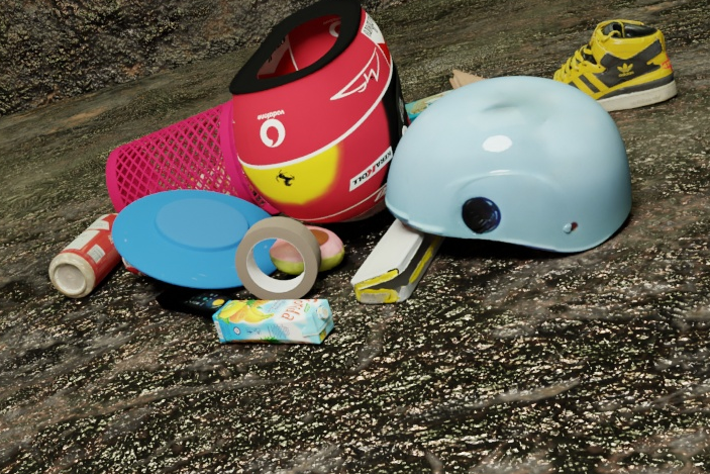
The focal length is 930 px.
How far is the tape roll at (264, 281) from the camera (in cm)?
104.0
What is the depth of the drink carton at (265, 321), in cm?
95.8
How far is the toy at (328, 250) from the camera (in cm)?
111.4
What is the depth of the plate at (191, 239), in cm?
117.7
